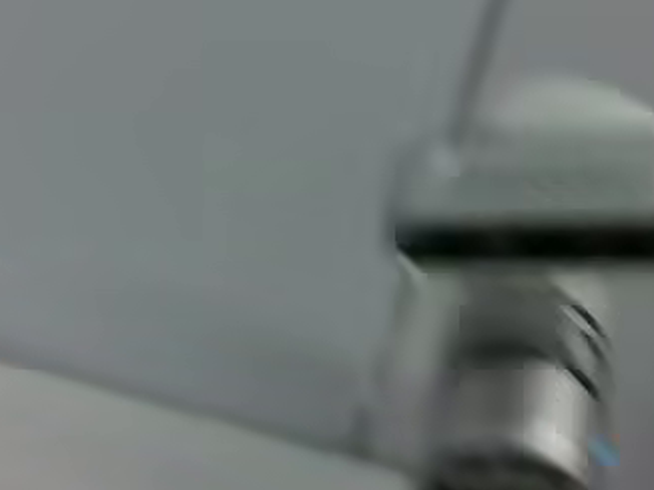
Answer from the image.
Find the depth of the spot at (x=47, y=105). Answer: 81.6 cm
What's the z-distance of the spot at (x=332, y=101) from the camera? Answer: 79.9 cm
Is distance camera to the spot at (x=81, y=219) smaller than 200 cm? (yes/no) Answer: Yes
